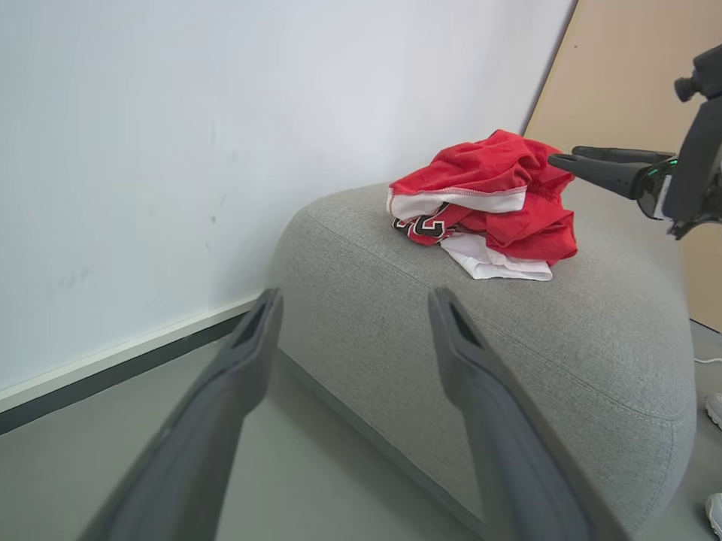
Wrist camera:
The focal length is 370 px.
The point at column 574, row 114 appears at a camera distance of 133.0 cm.
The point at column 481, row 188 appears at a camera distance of 38.1 cm.
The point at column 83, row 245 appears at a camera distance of 42.7 cm.
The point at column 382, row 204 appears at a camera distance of 52.4 cm.
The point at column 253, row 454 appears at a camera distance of 50.9 cm.
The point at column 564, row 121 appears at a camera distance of 135.3 cm.
